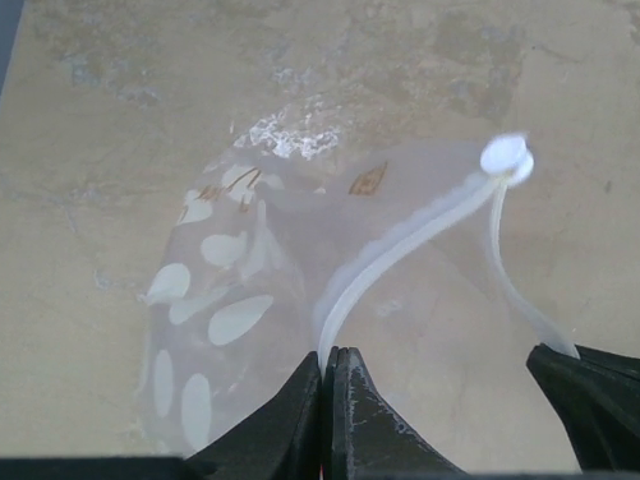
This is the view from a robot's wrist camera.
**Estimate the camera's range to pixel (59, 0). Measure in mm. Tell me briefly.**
Depth: 458 mm.

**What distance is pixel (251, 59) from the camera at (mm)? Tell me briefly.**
Around 440 mm.

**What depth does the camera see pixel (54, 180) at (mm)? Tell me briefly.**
Estimated at 437 mm.

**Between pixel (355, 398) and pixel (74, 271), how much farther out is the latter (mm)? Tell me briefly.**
325 mm more distance.

